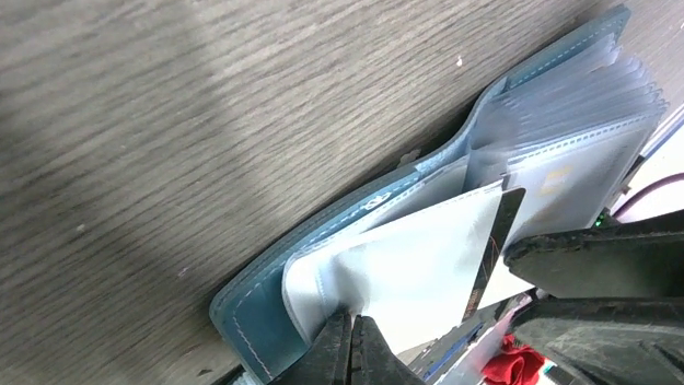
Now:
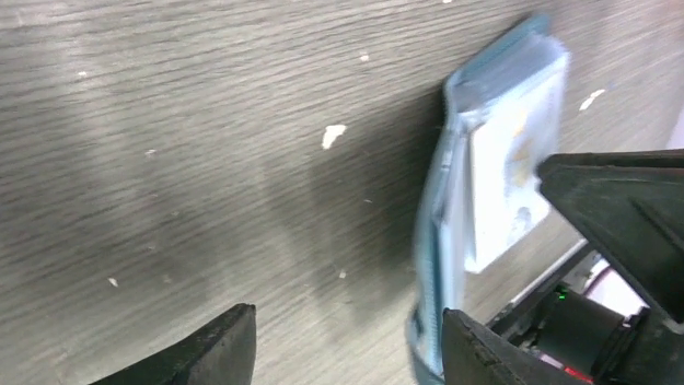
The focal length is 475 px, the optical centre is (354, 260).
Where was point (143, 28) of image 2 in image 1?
[164, 137]
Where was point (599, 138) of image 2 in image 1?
out of view
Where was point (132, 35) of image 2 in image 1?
[149, 152]
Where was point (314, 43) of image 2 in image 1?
[400, 66]
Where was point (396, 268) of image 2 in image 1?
hidden
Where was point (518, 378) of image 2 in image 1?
on the gripper
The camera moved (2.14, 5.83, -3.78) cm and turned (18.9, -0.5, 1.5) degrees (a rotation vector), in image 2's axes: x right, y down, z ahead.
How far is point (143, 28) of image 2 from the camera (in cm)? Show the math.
Match in image 1: (164, 137)
Lens distortion: small
Without the rotation = (164, 137) rotated by (-18.9, 0.5, -1.5) degrees = (173, 301)
Shift in y = 301 - 28 = 273 px
Pixels from centre = 301 - 260 = 41 px
Depth = (focal length * move down - pixels from centre * move ahead) / shift = (475 * 5.83 - 41 * (-3.78)) / 273 = (2769.25 - (-154.98)) / 273 = 2924.23 / 273 = 10.7 cm
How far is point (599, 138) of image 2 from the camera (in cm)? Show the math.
Match in image 1: out of view, so can't triangulate
Depth ~ 35.8 cm
